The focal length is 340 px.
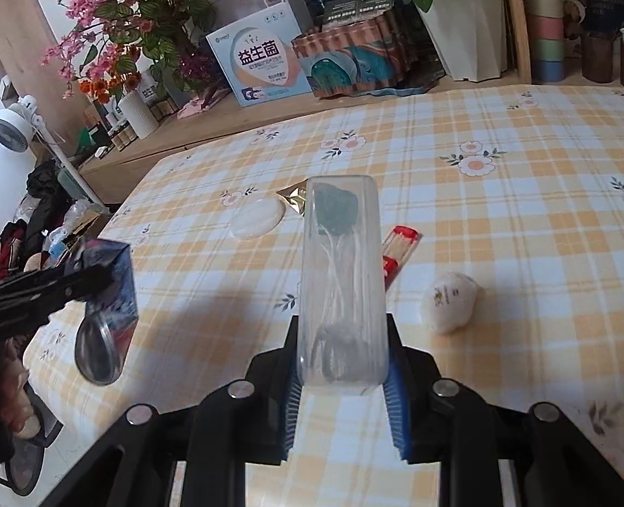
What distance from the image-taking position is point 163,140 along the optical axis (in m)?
1.000

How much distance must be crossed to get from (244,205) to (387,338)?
14.20 inches

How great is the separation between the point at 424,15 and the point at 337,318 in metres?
0.590

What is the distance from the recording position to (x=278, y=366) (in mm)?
87

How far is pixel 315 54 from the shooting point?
58.5cm

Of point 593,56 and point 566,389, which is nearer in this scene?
point 566,389

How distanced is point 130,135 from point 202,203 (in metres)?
1.076

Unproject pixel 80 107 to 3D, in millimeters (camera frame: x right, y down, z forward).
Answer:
(-1466, -874, 1579)

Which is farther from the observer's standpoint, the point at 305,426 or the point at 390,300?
the point at 390,300

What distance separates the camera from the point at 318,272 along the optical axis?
0.343ft

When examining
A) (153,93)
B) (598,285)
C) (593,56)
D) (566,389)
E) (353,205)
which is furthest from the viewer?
(153,93)

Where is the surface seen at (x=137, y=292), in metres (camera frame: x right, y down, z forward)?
(-0.224, 0.051, 0.390)

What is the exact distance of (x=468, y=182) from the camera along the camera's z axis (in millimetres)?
304

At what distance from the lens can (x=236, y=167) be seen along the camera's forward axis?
20.34 inches

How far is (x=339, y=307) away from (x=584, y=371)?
0.182 metres

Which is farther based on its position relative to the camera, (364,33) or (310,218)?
(364,33)

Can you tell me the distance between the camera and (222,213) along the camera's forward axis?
17.01 inches

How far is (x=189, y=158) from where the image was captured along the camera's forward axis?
2.117 ft

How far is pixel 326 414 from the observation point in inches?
8.20

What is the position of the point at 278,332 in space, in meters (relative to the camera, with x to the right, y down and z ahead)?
(-0.028, 0.064, 0.270)

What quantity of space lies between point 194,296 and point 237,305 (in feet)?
0.216

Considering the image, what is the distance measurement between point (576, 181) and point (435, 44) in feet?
1.336

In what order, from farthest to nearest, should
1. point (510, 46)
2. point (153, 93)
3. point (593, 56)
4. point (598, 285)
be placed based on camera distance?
1. point (153, 93)
2. point (510, 46)
3. point (593, 56)
4. point (598, 285)
